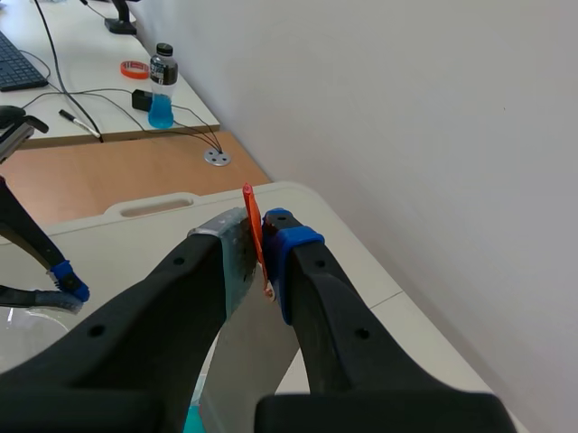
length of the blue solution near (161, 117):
9 centimetres
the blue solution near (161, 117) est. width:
6 centimetres
